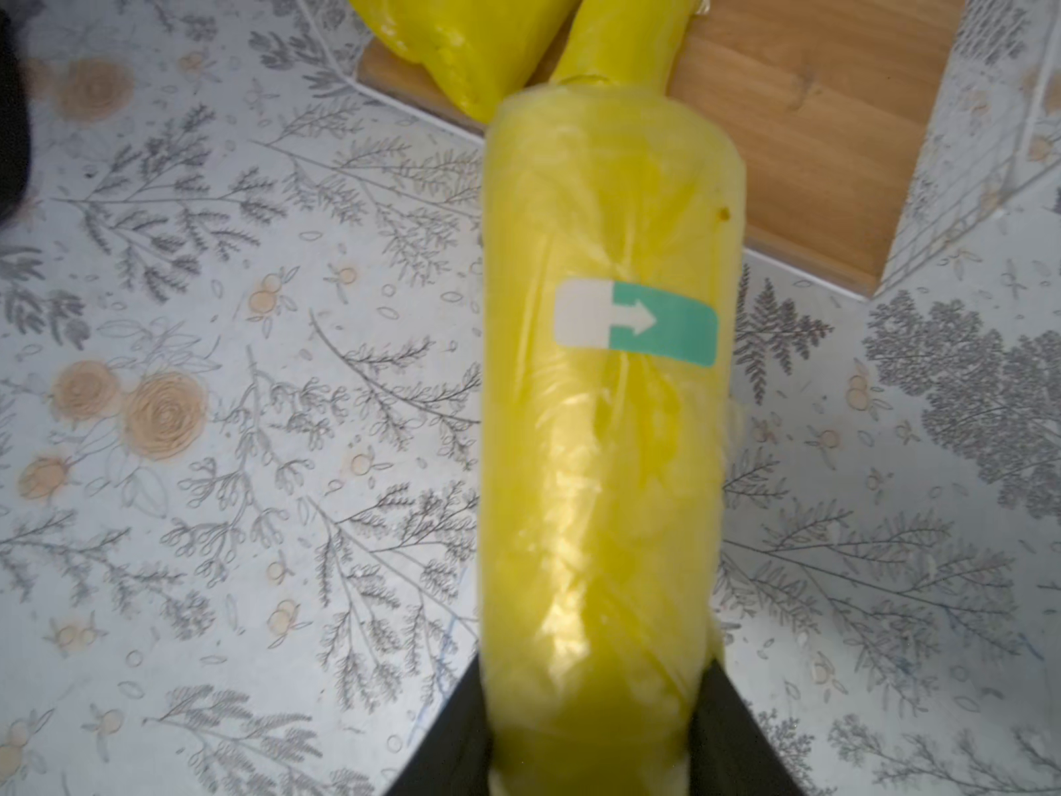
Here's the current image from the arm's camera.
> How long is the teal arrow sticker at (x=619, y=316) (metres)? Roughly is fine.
0.03
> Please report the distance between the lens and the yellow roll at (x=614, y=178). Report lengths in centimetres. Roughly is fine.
7
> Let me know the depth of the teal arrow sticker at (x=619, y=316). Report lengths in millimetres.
68
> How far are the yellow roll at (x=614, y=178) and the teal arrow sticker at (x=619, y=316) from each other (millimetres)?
21
